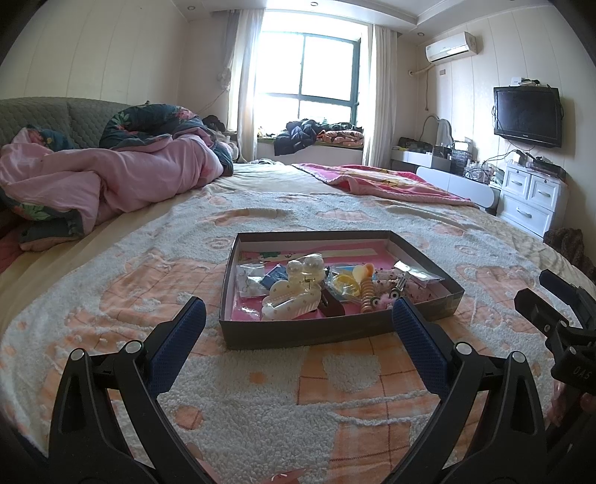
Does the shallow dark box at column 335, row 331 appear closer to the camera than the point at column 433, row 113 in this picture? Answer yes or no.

Yes

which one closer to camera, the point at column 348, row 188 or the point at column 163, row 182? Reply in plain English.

Closer: the point at column 163, row 182

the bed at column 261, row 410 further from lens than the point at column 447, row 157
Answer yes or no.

No

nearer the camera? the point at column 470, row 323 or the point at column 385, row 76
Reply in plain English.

The point at column 470, row 323.

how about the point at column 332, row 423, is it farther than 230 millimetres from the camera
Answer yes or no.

No

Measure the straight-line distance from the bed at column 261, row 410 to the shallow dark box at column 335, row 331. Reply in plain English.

Best guess: 106 millimetres.

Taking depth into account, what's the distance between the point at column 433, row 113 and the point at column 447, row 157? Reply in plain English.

Just about 778 millimetres.

